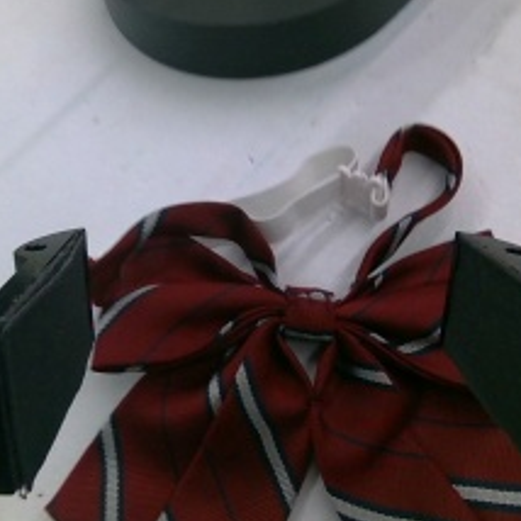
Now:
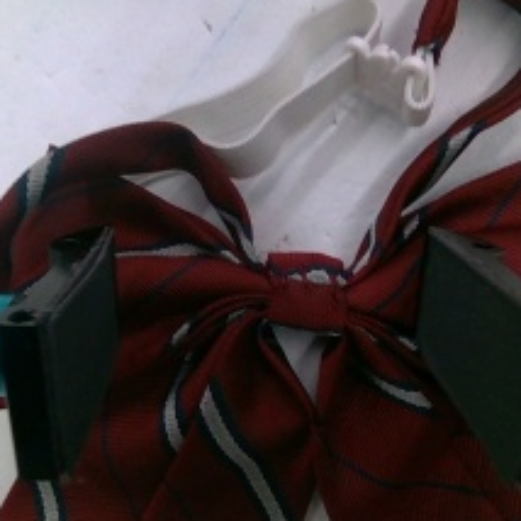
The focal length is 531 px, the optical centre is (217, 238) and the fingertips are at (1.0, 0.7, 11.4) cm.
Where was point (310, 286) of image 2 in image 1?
[312, 301]
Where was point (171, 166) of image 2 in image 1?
[225, 234]
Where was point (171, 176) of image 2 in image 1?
[223, 244]
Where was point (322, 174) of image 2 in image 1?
[320, 249]
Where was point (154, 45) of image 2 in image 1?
[216, 167]
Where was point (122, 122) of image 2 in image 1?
[199, 201]
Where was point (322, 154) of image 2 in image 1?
[320, 238]
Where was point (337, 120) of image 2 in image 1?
[330, 218]
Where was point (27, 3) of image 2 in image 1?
[135, 138]
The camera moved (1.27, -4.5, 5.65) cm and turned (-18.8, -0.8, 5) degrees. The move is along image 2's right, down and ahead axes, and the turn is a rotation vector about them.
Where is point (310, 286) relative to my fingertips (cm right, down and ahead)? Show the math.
Match in image 1: (312, 301)
Lens distortion: small
With the camera's turn undone = (312, 301) rotated by (18.8, 0.8, -5) degrees = (319, 116)
Disparity in y = 116 − 286 = -170 px
Pixels from centre = 116 − 238 = -122 px
Depth = (focal length × move down − pixels from centre × move ahead) / disparity = (531 × (-4.5) − (-122) × 5.65) / (-170) = (-2389.5 − (-689.3)) / (-170) = -1700.2 / (-170) = 10.0 cm
Right of the camera = (x − centre x) × depth / focal length = (310 − 217) × 10.0 / 531 = 1.8 cm
Down from the camera = (y − centre y) × depth / focal length = (286 − 238) × 10.0 / 531 = 0.9 cm
From the fingertips = (right, down, depth) − fingertips = (1.8, 0.9, 10.0) − (1.0, 0.7, 11.4) = (0.8, 0.2, -1.4) cm
Between the fingers? yes
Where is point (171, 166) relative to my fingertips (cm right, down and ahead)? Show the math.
Match in image 1: (225, 234)
Lens distortion: small
With the camera's turn undone = (225, 234) rotated by (18.8, 0.8, -5) degrees = (225, 52)
Disparity in y = 52 − 166 = -114 px
Pixels from centre = 52 − 238 = -186 px
Depth = (focal length × move down − pixels from centre × move ahead) / disparity = (531 × (-4.5) − (-186) × 5.65) / (-114) = (-2389.5 − (-1050.9)) / (-114) = -1338.6 / (-114) = 11.7 cm
Right of the camera = (x − centre x) × depth / focal length = (171 − 217) × 11.7 / 531 = -1.0 cm
Down from the camera = (y − centre y) × depth / focal length = (166 − 238) × 11.7 / 531 = -1.6 cm
From the fingertips = (right, down, depth) − fingertips = (-1.0, -1.6, 11.7) − (1.0, 0.7, 11.4) = (-2.0, -2.3, 0.3) cm
Between the fingers? no
